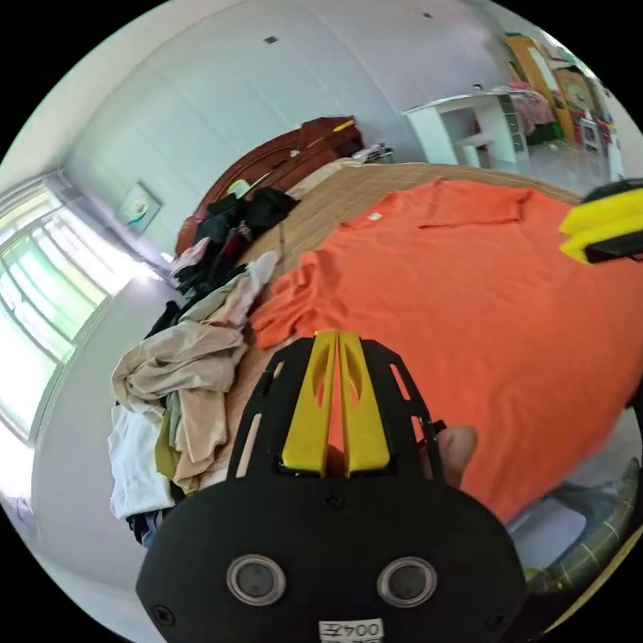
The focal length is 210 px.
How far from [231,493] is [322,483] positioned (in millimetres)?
27

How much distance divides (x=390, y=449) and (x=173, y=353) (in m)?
0.76

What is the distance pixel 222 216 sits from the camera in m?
1.74

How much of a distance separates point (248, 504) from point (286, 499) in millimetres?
11

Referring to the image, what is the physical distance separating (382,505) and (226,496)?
4.4cm

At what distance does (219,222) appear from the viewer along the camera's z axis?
1722mm

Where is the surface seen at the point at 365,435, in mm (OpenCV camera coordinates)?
(15, 40, 66)

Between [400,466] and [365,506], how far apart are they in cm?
2.0

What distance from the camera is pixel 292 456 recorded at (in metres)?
0.06

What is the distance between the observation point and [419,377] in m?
0.31

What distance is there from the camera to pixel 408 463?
0.181 feet

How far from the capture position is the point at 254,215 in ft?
5.94

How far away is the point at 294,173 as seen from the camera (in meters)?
2.02

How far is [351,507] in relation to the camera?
41mm

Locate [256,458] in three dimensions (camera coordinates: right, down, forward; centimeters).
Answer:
(-2.2, 4.5, 5.9)

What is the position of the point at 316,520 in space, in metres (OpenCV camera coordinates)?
(-0.002, 0.050, 0.038)

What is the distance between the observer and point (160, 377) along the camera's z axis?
21.92 inches

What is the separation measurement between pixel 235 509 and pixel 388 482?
0.143 ft
